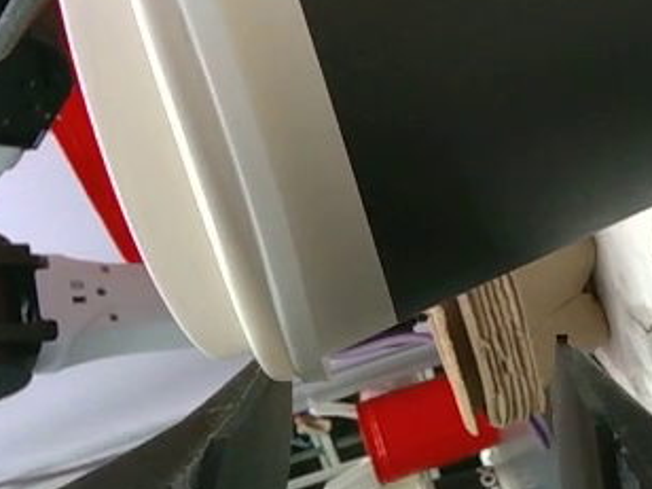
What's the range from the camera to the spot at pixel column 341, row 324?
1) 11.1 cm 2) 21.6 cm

1

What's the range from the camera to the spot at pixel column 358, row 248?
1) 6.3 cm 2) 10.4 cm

2

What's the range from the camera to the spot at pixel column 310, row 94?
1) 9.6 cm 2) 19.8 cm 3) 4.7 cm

1

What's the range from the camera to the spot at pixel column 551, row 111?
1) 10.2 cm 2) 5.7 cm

1

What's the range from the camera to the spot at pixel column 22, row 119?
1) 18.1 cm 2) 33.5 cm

2

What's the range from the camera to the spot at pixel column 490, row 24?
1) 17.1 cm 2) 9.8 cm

2

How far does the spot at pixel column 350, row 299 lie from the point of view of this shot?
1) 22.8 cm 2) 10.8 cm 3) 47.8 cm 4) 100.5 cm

2

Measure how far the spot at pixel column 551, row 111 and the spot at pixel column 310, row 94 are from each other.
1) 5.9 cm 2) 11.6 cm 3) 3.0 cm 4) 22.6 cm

3

